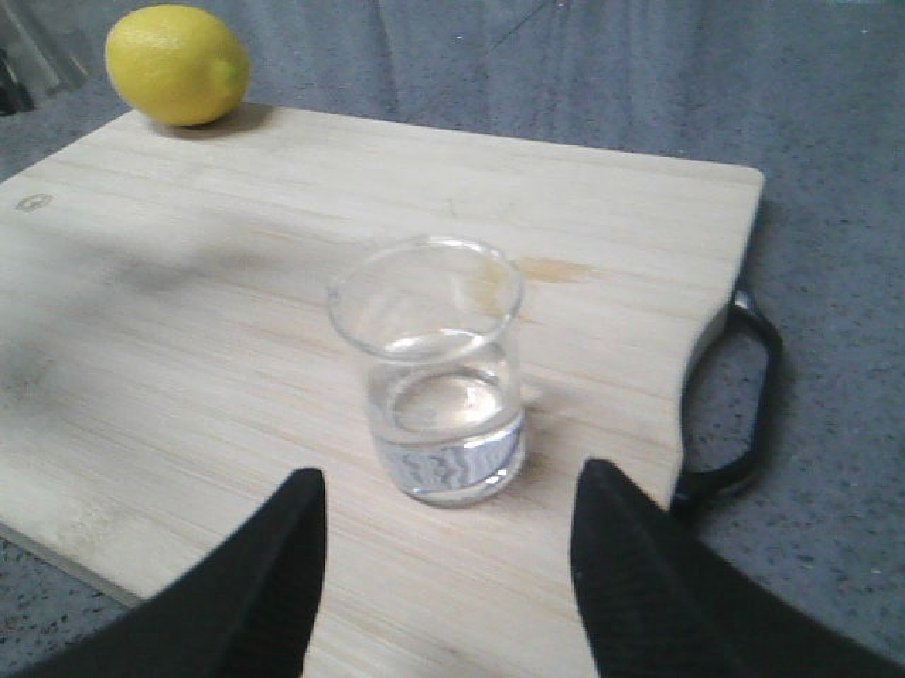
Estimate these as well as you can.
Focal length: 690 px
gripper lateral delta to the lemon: left 14 cm
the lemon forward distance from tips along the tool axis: 29 cm
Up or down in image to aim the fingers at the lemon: up
